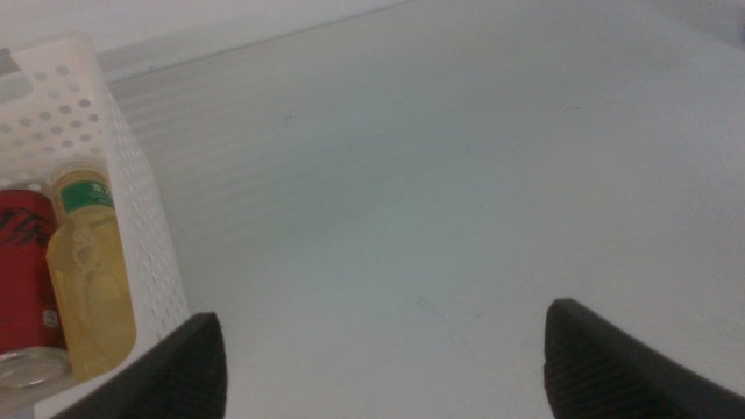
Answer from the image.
For alignment with the yellow tea bottle at (89, 279), is a rightward move of the end effector required? Nope
I'm aiming for the dustbin at (126, 185): left or right from here? Left
How far forward, along the gripper's axis, is the red cola can at (23, 274) from the tips of the jaws, in mm? 203 mm
how far ahead of the gripper tips is the yellow tea bottle at (89, 279) along its axis
In mm, please. 199 mm
how far do I still have to push forward to be even with the dustbin at (126, 185)
In mm, please. 204 mm
Is the red cola can at (23, 274) positioned to the left or right of the gripper in this frame? Left
